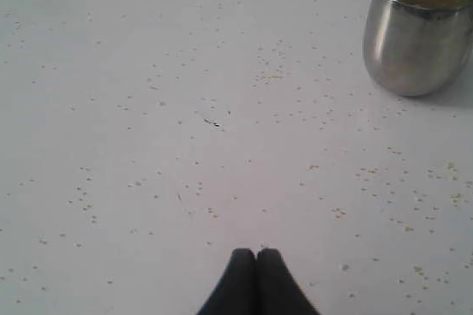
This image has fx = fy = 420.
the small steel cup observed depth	0.266 m
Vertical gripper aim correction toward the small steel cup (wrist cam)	up
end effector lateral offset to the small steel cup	0.107 m to the right
